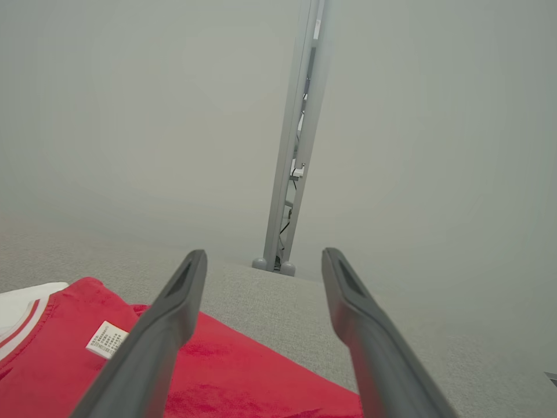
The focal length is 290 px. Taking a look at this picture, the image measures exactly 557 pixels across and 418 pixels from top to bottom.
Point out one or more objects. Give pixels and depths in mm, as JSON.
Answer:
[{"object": "soft red garment", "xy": [238, 371], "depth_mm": 253}]

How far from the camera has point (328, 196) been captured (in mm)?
691

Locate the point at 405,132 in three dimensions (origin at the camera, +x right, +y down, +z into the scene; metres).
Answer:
(0.269, -0.161, 0.624)

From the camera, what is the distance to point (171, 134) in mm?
669

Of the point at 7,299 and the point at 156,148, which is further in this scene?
the point at 156,148

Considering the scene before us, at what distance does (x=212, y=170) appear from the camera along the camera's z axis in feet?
2.263

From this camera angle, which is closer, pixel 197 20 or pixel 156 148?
pixel 197 20

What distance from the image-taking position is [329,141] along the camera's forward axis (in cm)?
64.9

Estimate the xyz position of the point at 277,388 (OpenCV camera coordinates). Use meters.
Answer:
(-0.001, 0.153, 0.244)

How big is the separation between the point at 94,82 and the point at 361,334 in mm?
795

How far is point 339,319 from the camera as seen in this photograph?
8.7 centimetres

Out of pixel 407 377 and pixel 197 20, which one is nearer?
pixel 407 377

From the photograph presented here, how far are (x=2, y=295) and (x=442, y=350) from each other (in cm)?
50.2

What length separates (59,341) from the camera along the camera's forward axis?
229 millimetres

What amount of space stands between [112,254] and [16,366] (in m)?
0.229

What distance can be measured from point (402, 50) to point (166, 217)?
65.4cm

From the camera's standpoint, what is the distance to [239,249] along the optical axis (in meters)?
0.754

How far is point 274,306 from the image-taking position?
0.368 m
